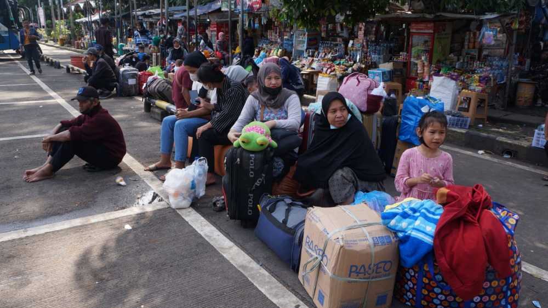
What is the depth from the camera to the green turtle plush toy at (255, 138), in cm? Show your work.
Edges: (232, 144), (277, 144)
Real size across the view ≈ 39.4 cm
Apparent size = 277 - 232 = 45 px
Focal length ≈ 420 px
Distance = focal length * real size / apparent size = 420 * 39.4 / 45 = 367.7 cm
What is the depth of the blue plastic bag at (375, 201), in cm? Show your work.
Edges: (357, 192), (393, 203)
Real size across the view ≈ 31.3 cm
Apparent size = sqrt((393 - 357)^2 + (203 - 192)^2) = 38 px
Distance = focal length * real size / apparent size = 420 * 31.3 / 38 = 345.9 cm
